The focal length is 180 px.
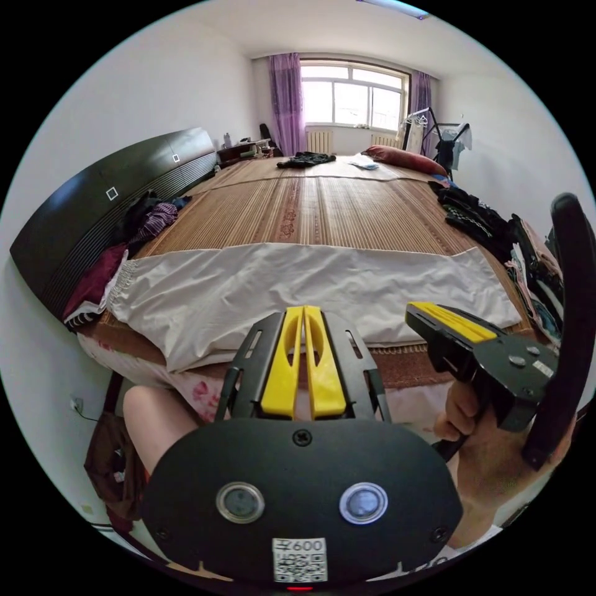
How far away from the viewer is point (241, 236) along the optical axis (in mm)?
807

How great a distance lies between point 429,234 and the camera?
2.440 feet

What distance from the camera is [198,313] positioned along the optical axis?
50.8cm

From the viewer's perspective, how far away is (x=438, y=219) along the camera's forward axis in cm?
79.1

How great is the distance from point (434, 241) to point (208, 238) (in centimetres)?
119.2

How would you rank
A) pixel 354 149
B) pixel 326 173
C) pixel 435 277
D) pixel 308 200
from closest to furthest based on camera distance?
pixel 435 277
pixel 308 200
pixel 326 173
pixel 354 149

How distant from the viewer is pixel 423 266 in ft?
1.897

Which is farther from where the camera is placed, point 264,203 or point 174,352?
point 264,203

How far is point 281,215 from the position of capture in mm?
899

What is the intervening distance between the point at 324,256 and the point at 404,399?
520 millimetres

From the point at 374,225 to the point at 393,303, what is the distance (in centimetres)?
50.1

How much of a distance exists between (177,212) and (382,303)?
163.2 cm

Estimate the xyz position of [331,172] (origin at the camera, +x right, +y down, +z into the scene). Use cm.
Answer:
(29.1, -122.4, 136.9)

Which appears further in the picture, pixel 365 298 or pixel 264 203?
pixel 264 203

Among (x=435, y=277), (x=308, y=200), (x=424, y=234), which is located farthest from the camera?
(x=308, y=200)

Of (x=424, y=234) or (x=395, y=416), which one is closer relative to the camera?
(x=395, y=416)

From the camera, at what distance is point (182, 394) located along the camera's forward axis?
1.423ft

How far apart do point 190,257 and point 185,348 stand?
42.8 centimetres

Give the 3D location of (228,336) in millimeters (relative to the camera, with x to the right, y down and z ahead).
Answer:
(-196, 89, 447)

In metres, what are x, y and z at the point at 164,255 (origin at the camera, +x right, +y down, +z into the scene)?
(-0.643, -0.224, 0.657)

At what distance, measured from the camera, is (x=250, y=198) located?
109.4cm

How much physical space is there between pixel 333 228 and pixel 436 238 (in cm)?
55.7

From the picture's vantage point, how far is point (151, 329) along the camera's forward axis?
0.457m
